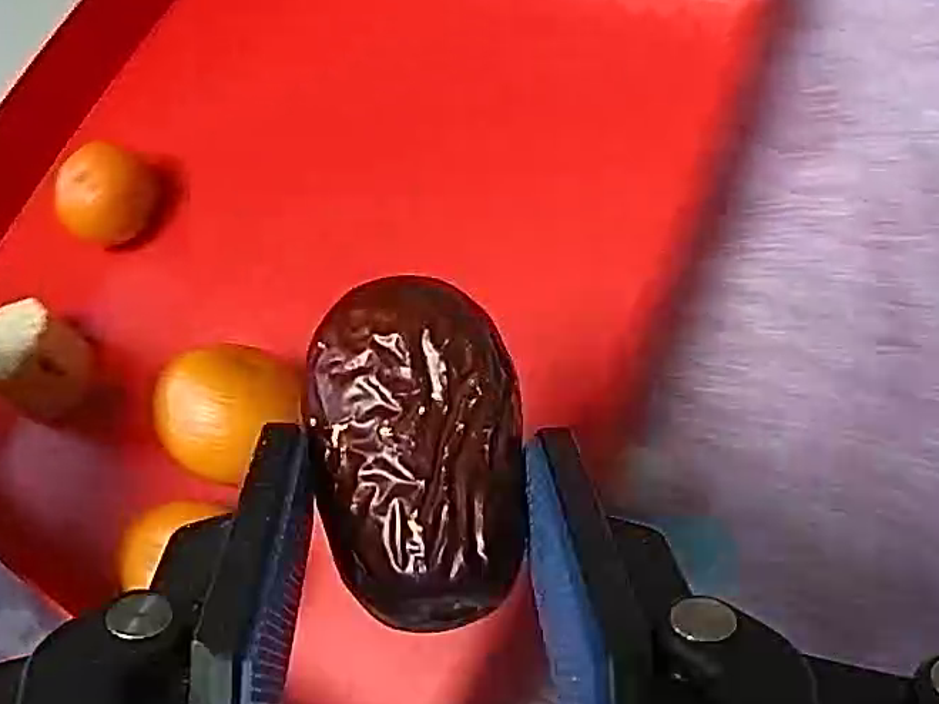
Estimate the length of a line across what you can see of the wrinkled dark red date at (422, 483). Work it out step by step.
Actual size ≈ 5.1 cm
Edge pixels: (393, 277), (444, 631)
Size in the image = √((444 − 393)² + (631 − 277)²) = 358 px
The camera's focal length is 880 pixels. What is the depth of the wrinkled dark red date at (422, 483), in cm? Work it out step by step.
Depth = focal length × actual size / size in the image = 880 × 5.1 / 358 = 12.5 cm
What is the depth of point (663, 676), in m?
0.074
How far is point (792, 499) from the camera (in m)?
0.164
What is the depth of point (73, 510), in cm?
22.6
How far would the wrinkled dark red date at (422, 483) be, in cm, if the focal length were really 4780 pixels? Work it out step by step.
Depth = focal length × actual size / size in the image = 4780 × 5.1 / 358 = 68.1 cm
